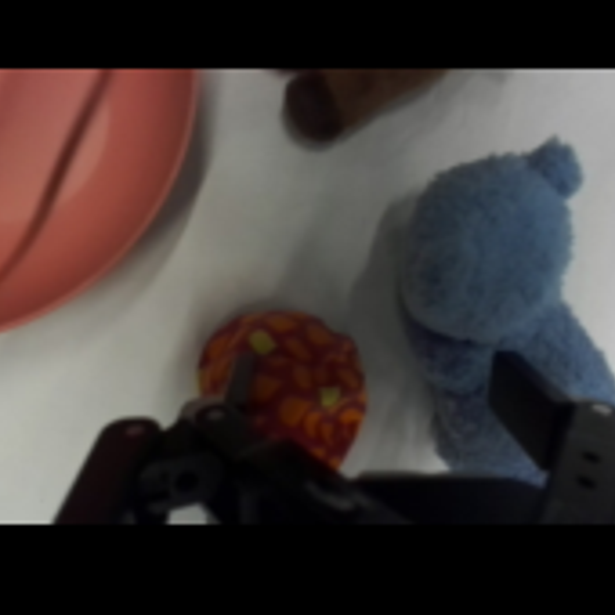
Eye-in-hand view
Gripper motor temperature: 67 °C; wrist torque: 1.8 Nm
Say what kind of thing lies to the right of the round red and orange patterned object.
A blue plush toy lies to the right of it.
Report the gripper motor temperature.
67 °C
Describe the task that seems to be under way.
The gripper seems to be reaching for one of the objects on the white surface, perhaps to pick it up.
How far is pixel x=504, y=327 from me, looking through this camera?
157 mm.
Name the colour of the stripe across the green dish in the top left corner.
The dish isn't green; it's pinkish red, with a dark reddish stripe.
